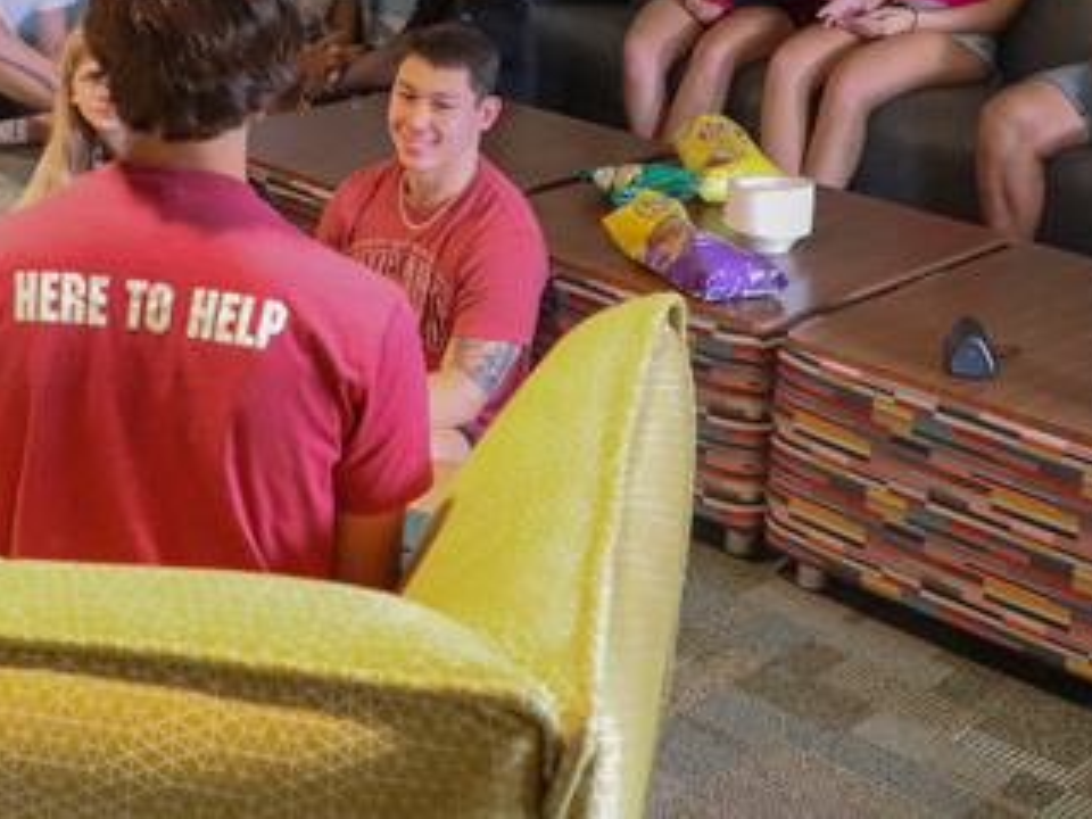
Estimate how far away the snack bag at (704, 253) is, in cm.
321.5
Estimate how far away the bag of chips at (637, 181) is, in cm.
358.6
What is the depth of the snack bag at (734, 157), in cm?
361.9
